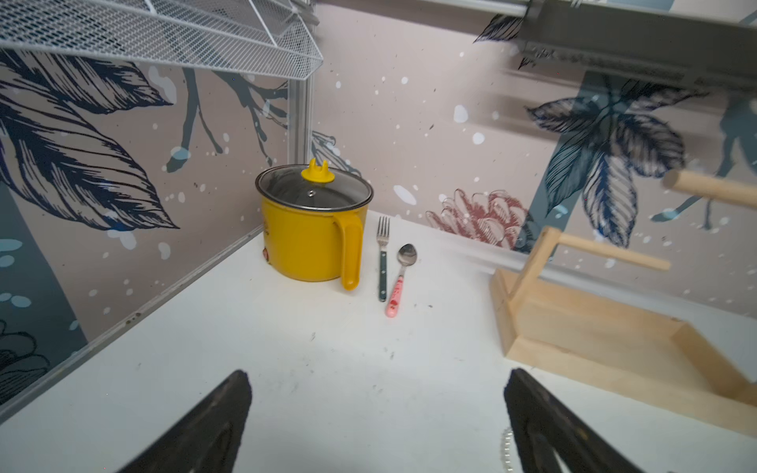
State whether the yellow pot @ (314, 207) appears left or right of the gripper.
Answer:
Left
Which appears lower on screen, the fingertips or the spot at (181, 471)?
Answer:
The spot at (181, 471)
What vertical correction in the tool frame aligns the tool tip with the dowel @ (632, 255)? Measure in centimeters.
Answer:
Down by 8.2 cm
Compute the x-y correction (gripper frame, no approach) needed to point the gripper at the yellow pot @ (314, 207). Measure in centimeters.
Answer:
Left by 7.8 cm, down by 3.7 cm
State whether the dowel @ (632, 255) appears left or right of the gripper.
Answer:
Right
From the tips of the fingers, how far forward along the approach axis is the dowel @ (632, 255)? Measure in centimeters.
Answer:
21.3 cm
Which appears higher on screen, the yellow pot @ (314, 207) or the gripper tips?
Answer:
The yellow pot @ (314, 207)
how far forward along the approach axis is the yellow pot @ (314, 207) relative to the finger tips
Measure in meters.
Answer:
0.247 m
